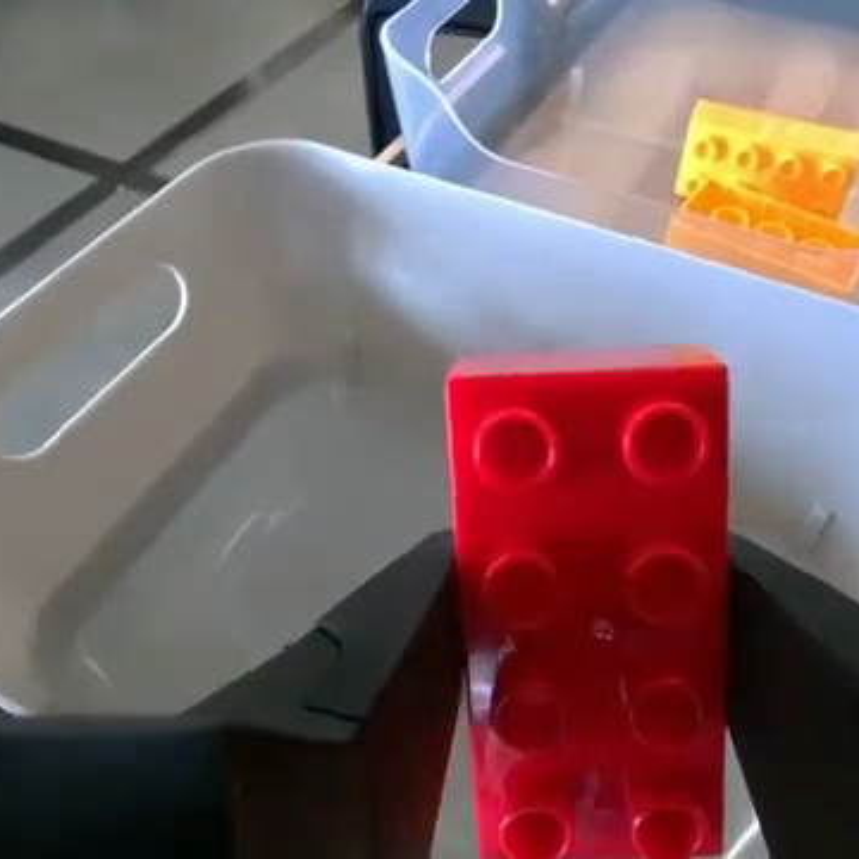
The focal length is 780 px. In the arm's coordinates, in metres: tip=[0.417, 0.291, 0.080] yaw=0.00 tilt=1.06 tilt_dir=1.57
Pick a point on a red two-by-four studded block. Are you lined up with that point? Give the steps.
Red two-by-four studded block: at (590, 480)
Spot straight below the gripper: (594, 571)
Gap right in the image ≈ -0.002 m
Gap up in the image ≈ -0.004 m
Image right, in the arm's axes = (cos(yaw), sin(yaw)) = (cos(0.00), sin(0.00)) = (1.000, 0.000)
Image up, in the arm's axes = (-sin(yaw), cos(yaw)) = (0.000, 1.000)
Move = gap right * image right + gap up * image up = -0.002 * (1.000, 0.000) + (-0.004) * (0.000, 1.000) = (-0.002, -0.004) m
Goal = tip + move = (0.417, 0.291) + (-0.002, -0.004) = (0.415, 0.287) m
Distance to move = sqrt((-0.002)^2 + (-0.004)^2) = 0.004 m
Lined up (within 0.02 m)? 0.004 < 0.02, so yes
